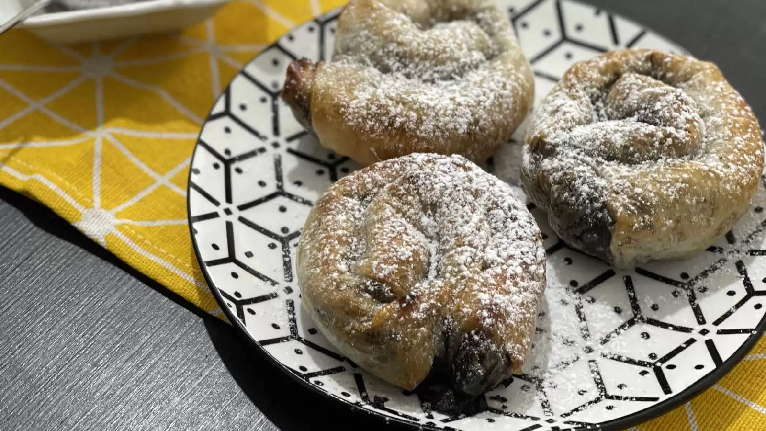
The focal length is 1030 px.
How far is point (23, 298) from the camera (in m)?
0.396
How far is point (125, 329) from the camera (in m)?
0.390
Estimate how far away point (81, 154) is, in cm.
44.0
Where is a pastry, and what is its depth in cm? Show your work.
Location: (425, 271)
Edges: (310, 213), (533, 326)
Apparent span = √((533 − 310)² + (326 − 213)²) = 250 px
True span ≈ 8.8 cm
Depth = focal length × true span ÷ apparent span = 1030 × 8.8 ÷ 250 = 36.3 cm
